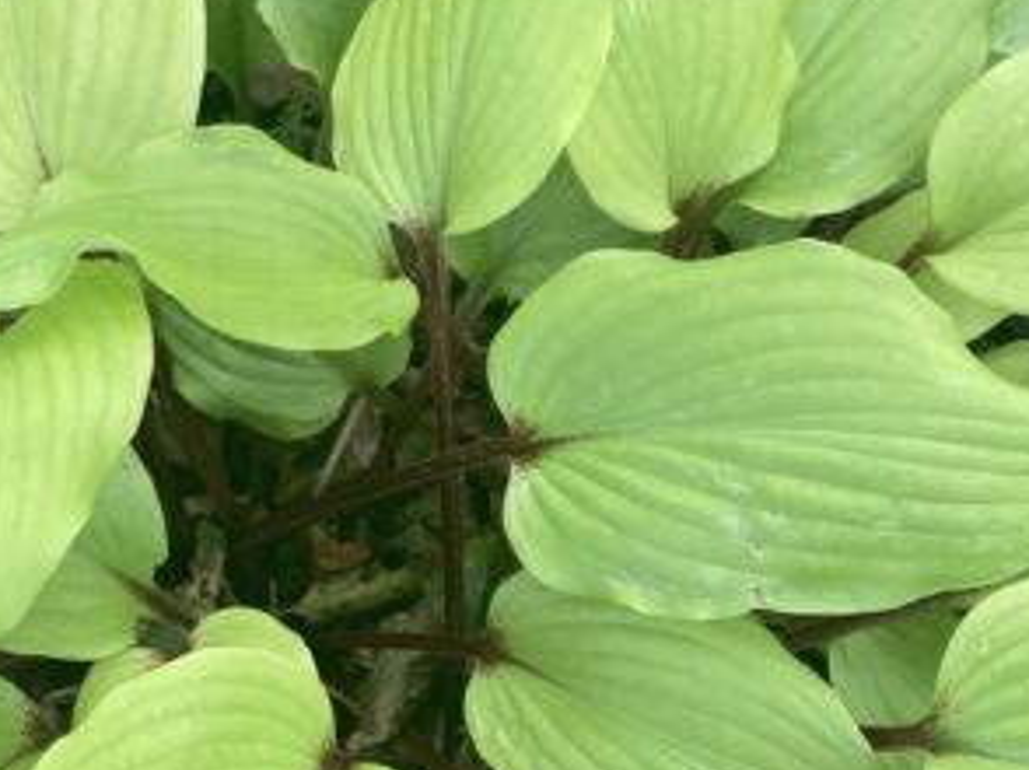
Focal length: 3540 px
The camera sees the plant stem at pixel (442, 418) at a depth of 85.9 centimetres.
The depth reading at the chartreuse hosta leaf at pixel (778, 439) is 76.7 centimetres.
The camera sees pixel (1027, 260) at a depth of 85.2 centimetres.
